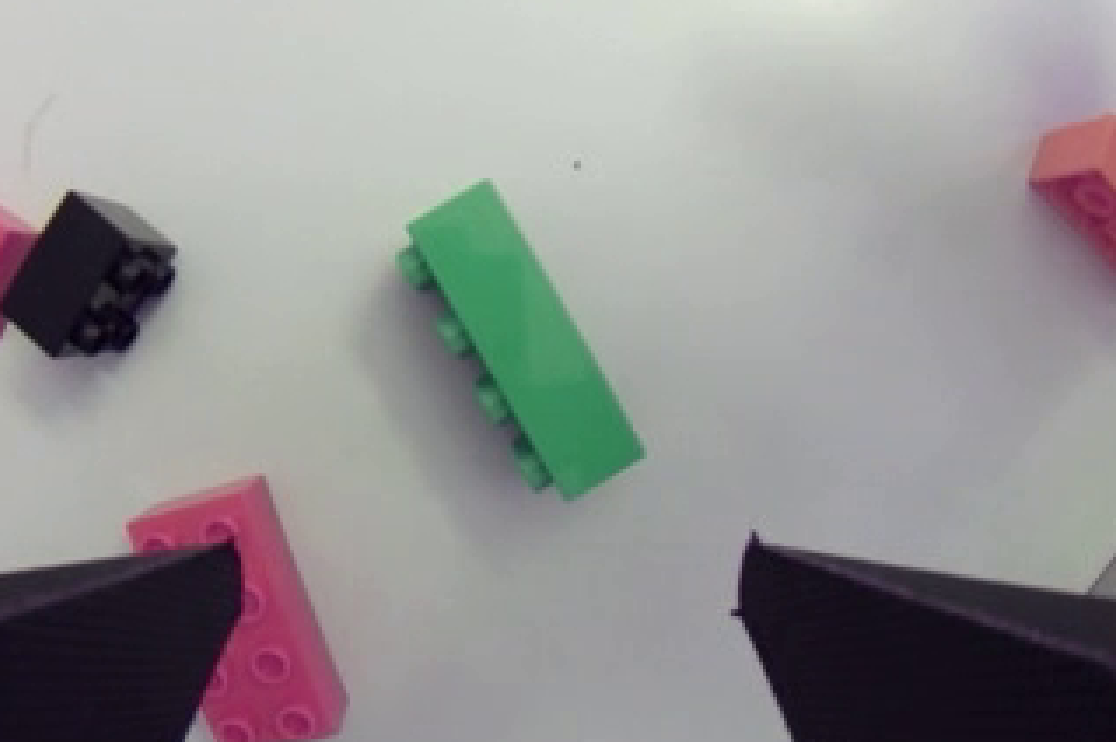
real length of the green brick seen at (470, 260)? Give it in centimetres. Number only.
6.1
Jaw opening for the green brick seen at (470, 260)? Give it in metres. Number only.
0.019
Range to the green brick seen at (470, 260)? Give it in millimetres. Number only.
151
